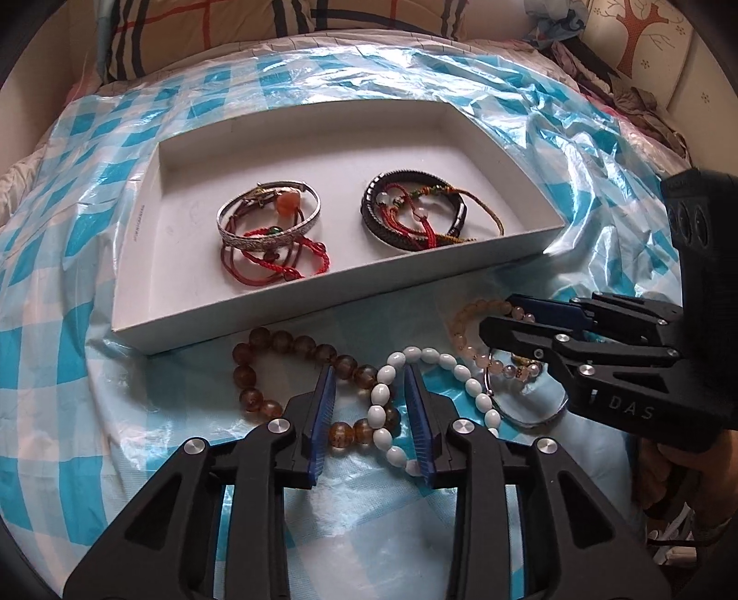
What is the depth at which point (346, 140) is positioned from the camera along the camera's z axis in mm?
229

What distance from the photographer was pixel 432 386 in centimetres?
13.5

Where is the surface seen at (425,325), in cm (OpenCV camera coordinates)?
(3.2, 1.3, 15.2)

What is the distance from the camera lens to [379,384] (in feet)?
0.409

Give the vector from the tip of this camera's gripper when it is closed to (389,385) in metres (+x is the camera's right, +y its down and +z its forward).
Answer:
(0.011, 0.004, -0.003)

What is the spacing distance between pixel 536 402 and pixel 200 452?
6.01 inches

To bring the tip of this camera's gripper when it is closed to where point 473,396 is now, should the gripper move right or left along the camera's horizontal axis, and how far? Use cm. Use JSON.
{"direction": "right", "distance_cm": 5.3}

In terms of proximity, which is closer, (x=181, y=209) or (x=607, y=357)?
(x=607, y=357)

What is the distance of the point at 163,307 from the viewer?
14.2cm

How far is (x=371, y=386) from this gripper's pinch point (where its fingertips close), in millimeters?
6

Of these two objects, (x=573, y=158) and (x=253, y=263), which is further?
(x=573, y=158)

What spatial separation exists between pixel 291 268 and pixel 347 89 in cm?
32.2

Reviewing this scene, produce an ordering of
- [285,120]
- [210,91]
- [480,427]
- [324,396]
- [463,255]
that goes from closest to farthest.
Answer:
[480,427] < [324,396] < [463,255] < [285,120] < [210,91]

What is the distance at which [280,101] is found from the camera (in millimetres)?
283

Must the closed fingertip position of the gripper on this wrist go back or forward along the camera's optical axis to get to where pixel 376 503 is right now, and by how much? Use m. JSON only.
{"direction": "back", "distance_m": 0.036}

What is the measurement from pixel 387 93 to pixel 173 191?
0.294 metres

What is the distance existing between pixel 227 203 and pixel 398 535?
0.211 meters

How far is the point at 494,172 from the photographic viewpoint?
0.724 ft

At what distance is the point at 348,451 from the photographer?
0.113 metres

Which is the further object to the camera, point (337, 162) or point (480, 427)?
point (337, 162)

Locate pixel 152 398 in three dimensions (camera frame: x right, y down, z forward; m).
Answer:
(-0.112, 0.051, 0.111)

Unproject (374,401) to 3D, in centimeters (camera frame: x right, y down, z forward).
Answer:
(0.3, 4.4, 11.9)

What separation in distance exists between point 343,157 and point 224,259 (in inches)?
5.11

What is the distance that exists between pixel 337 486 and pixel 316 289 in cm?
8.8

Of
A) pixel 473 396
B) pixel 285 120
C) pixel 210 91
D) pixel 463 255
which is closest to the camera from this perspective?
pixel 473 396

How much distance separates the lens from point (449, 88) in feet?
1.131

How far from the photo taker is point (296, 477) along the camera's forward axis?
65 mm
